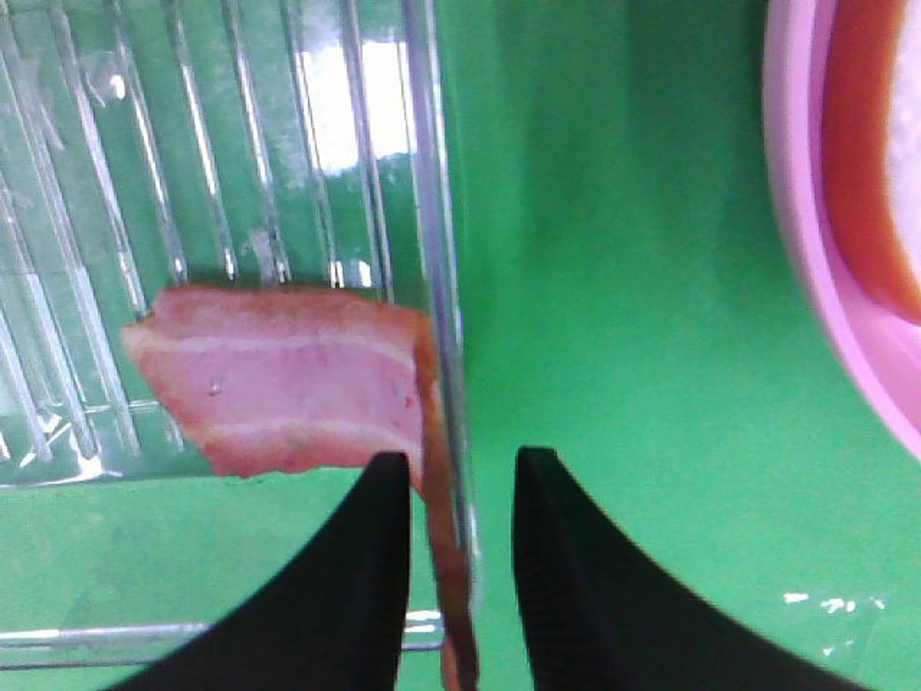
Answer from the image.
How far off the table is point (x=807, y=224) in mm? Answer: 34
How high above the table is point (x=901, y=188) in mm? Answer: 24
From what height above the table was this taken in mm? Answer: 147
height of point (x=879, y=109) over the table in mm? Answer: 22
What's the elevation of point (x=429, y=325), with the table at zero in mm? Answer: 0
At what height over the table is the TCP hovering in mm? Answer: 48
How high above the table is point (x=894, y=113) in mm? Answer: 23
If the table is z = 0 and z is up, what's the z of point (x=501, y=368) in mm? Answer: 0
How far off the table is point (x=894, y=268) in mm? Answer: 22
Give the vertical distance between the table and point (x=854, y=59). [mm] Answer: 18
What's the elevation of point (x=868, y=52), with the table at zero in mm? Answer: 20
